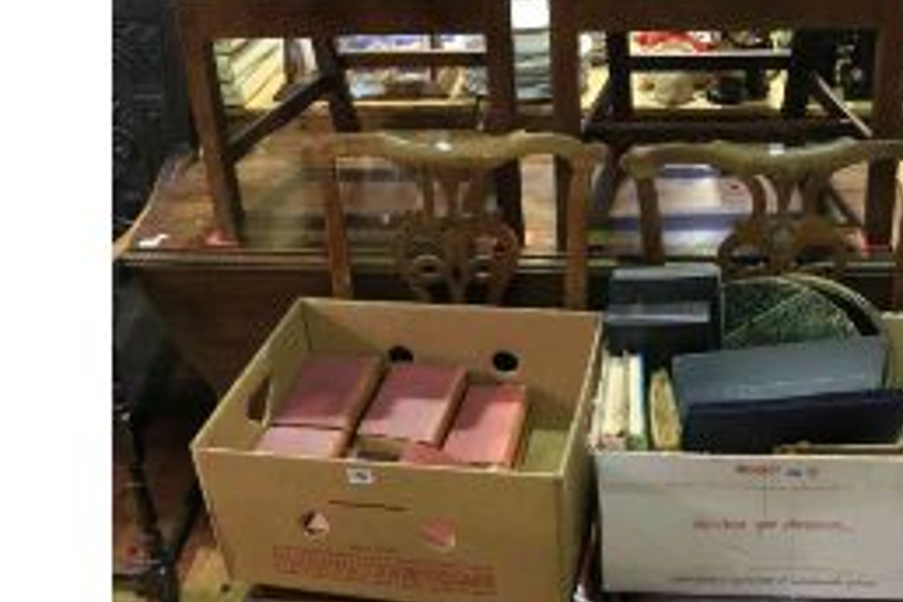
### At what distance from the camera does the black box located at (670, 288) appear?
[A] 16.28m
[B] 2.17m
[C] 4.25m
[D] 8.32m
B

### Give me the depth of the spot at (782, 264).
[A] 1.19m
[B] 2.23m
B

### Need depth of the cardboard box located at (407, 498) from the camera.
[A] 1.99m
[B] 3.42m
A

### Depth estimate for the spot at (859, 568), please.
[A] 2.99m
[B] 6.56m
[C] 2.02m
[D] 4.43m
C

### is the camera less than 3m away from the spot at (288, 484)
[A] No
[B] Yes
B

